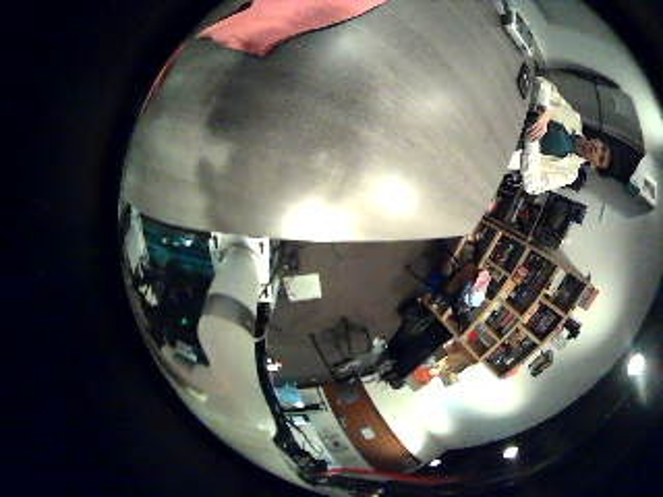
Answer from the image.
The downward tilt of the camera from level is 54°.
